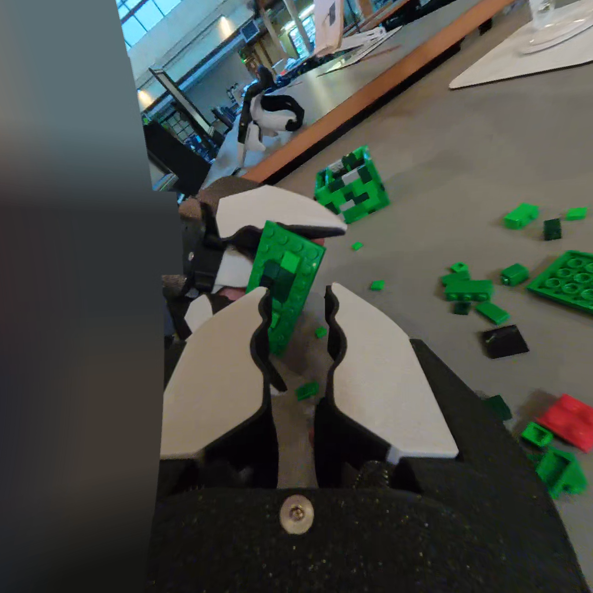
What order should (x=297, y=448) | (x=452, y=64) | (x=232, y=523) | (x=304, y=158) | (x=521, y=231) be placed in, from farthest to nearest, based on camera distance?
(x=304, y=158) > (x=452, y=64) > (x=521, y=231) > (x=297, y=448) > (x=232, y=523)

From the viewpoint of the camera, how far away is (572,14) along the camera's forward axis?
14.31 inches

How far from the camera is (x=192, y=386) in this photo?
0.254 feet

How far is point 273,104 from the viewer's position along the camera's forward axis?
2.183 feet

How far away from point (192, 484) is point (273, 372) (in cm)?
8.6

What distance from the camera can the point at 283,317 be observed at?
149 millimetres

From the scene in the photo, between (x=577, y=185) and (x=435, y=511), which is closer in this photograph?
(x=435, y=511)

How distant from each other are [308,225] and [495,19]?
0.75 meters

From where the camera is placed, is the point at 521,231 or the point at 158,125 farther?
the point at 158,125

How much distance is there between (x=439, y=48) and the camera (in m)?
0.56

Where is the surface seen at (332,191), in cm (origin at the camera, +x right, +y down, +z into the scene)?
(3.7, -10.8, 31.0)

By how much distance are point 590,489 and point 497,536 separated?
8.8 centimetres

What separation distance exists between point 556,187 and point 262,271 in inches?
8.40

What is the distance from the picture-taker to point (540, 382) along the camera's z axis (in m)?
0.13

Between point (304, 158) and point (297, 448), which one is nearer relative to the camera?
point (297, 448)

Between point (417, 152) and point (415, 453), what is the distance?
38.6cm

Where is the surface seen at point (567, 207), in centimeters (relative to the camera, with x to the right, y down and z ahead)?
(17.2, -5.6, 18.7)

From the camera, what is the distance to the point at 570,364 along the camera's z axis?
127 millimetres

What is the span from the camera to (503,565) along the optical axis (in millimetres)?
41

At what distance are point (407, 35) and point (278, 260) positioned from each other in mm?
926

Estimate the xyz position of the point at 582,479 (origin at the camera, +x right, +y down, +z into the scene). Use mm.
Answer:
(97, 63, 96)

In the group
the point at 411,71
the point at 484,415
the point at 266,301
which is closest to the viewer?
the point at 484,415

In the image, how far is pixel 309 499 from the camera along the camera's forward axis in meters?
0.05
